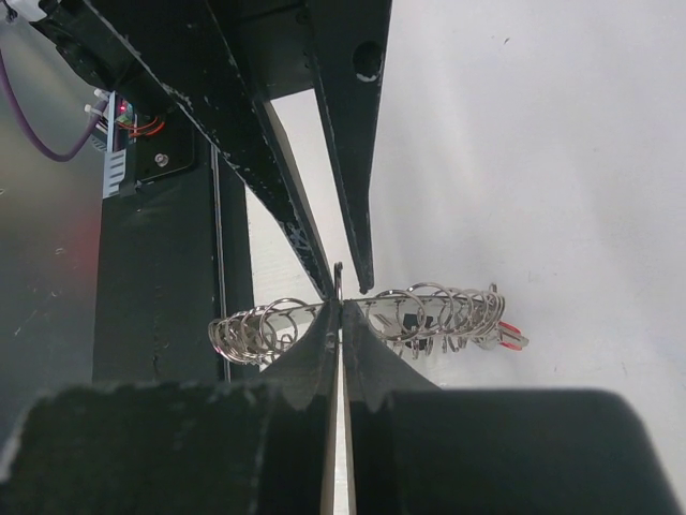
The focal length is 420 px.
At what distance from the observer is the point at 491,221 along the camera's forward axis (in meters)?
0.335

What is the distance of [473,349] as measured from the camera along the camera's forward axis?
30.9cm

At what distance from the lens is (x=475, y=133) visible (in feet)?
1.184

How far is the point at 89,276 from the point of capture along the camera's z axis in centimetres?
42.0

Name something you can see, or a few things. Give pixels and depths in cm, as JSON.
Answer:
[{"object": "red tag", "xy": [512, 341], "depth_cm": 30.4}]

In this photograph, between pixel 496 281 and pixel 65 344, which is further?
pixel 65 344

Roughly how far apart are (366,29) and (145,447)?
94mm

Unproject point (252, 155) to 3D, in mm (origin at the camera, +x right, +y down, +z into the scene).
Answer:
(-24, -28, 109)

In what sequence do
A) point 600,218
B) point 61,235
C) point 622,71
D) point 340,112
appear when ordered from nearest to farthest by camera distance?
point 340,112, point 600,218, point 622,71, point 61,235

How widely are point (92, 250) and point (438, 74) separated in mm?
387

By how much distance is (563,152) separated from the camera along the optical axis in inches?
13.26

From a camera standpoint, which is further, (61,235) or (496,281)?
(61,235)

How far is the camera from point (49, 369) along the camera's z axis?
398 millimetres

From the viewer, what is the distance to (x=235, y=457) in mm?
30

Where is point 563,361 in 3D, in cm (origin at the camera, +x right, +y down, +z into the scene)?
(15.4, 6.9, 29.2)

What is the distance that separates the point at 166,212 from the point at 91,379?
0.558ft

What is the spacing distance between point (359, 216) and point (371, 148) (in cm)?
2.3

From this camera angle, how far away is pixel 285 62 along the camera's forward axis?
9.3cm
